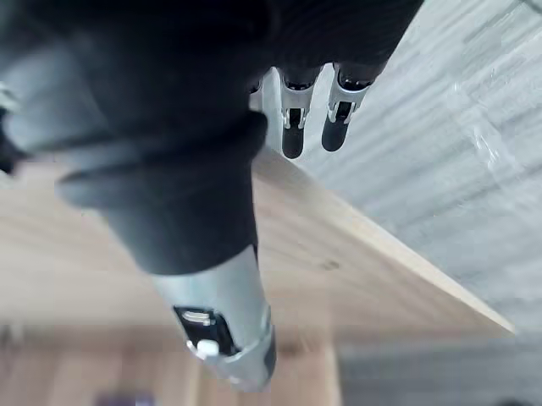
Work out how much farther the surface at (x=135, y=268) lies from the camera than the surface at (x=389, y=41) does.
0.107 m
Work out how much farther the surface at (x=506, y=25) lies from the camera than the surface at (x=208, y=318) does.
0.610 m
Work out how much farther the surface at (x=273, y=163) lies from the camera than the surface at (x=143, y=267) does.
0.050 m
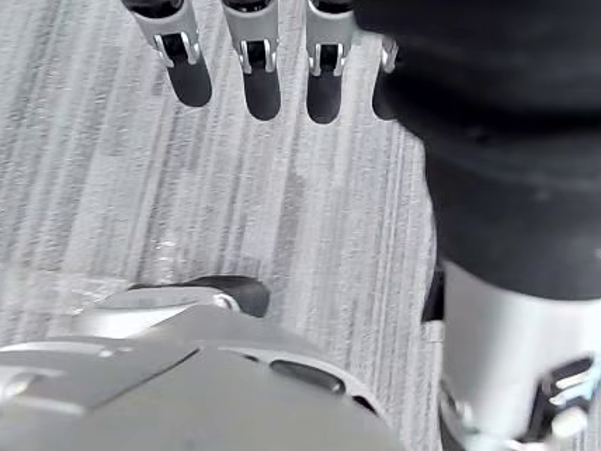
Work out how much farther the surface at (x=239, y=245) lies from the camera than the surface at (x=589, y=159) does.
0.529 m
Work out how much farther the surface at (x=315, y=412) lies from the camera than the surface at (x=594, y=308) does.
0.081 m
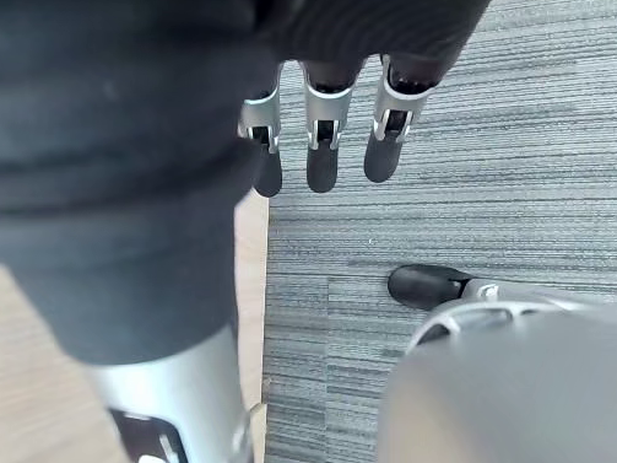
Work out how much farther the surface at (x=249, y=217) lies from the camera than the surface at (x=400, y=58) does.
0.544 m
